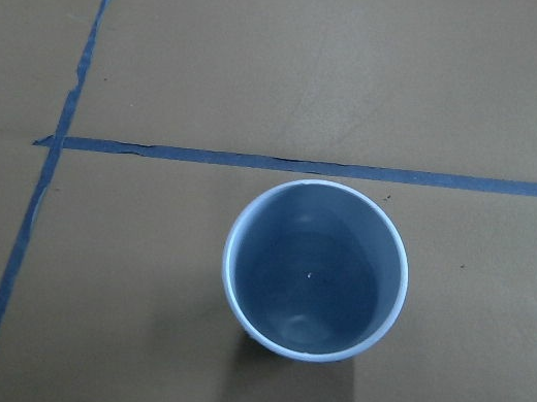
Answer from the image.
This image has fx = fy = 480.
The width across the blue cup seen at 314,271 works out to 7.9 centimeters.
The estimated depth of the blue cup seen at 314,271 from the camera is 29.2 centimeters.
